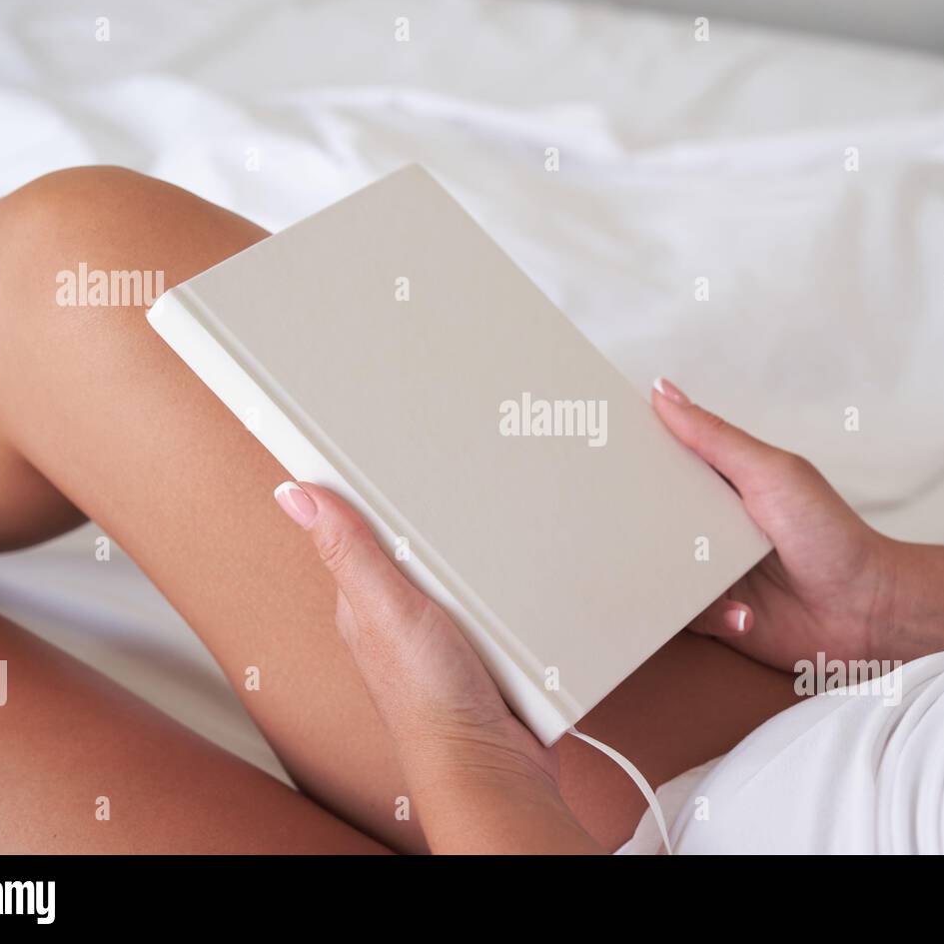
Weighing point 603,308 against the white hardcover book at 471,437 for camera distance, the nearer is the white hardcover book at 471,437.
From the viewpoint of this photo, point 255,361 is 584 mm away.
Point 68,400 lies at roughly 644 mm from the camera.
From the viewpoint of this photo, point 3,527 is 726 mm away.
